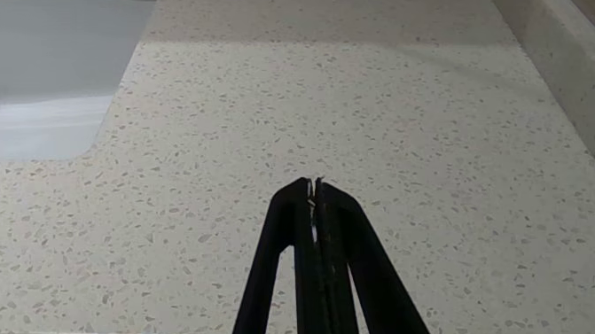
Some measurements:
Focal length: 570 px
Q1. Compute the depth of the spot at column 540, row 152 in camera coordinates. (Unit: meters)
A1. Its depth is about 0.355m.

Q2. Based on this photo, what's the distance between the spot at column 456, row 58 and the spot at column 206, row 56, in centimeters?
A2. Around 19.0cm.

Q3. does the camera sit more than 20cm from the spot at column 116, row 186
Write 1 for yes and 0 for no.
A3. 1

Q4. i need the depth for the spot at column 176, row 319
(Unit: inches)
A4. Around 9.9in.

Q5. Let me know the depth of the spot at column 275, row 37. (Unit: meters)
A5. Its depth is about 0.473m.

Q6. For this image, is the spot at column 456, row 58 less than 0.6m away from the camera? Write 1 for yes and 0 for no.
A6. 1

